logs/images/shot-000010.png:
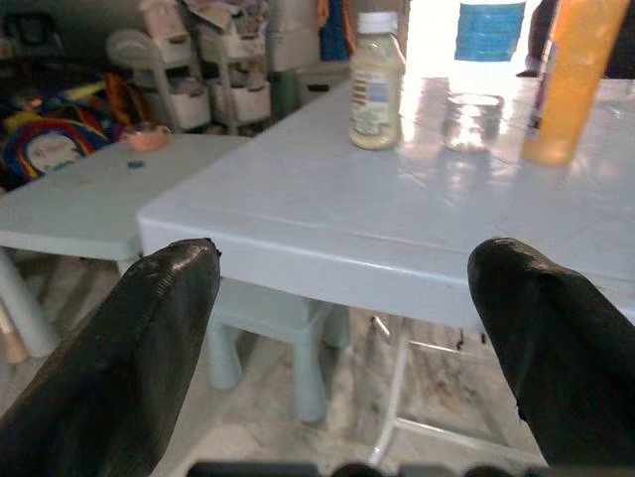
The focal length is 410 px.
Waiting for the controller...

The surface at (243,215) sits 33 cm from the camera.
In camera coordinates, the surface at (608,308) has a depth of 7 cm.
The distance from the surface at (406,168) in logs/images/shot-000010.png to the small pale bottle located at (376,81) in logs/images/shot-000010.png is 10 cm.
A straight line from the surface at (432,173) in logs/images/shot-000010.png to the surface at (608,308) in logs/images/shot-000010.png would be 35 cm long.
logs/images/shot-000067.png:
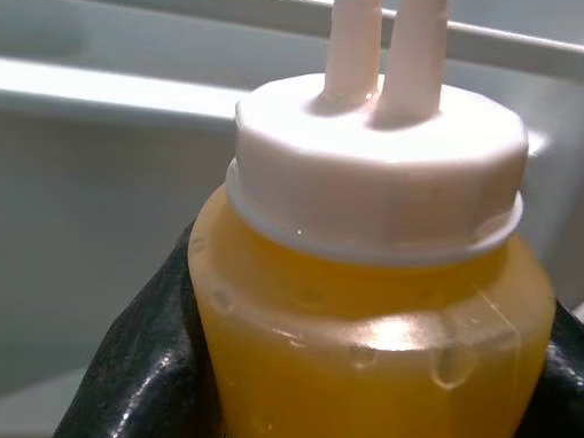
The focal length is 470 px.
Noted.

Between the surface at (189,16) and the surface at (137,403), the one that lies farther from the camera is the surface at (189,16).
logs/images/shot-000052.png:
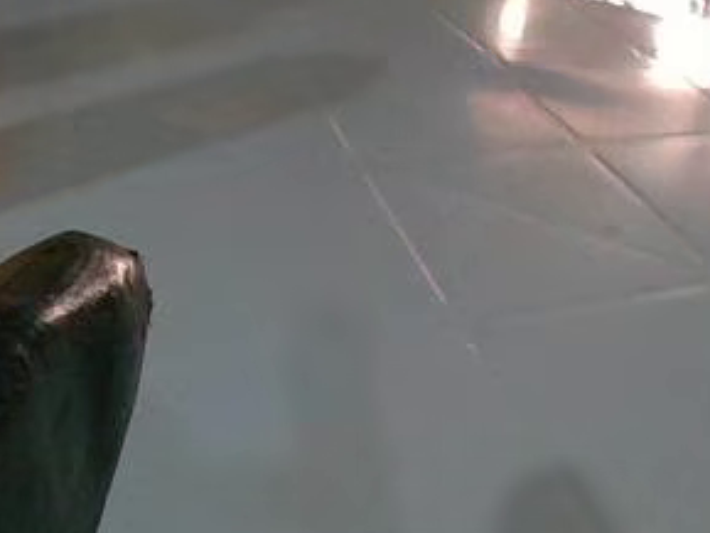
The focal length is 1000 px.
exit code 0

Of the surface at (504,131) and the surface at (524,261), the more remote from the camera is the surface at (504,131).
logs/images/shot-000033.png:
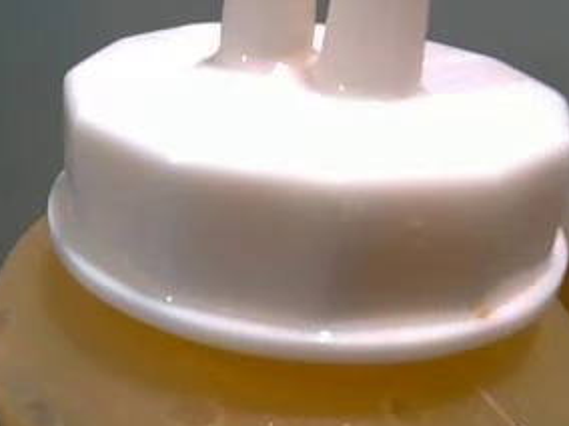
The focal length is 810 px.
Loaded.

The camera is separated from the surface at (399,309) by 6 cm.
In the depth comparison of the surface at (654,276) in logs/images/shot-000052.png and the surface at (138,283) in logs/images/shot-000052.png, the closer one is the surface at (138,283) in logs/images/shot-000052.png.
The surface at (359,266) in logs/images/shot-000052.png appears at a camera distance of 29 cm.
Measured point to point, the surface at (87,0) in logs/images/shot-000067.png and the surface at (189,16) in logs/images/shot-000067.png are 3 cm apart.
